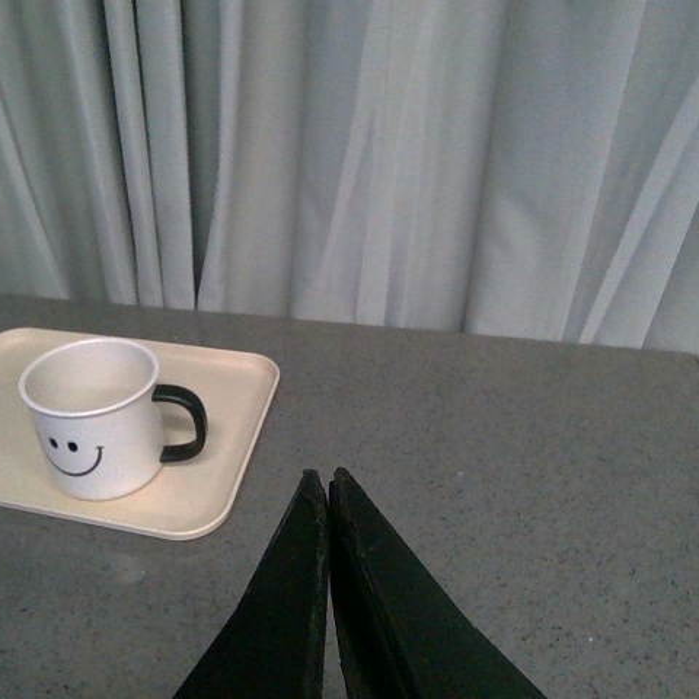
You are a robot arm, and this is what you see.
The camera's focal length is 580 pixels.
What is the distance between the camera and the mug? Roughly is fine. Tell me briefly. 0.45 metres from the camera.
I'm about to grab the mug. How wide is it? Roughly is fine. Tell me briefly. It's about 0.10 metres across.
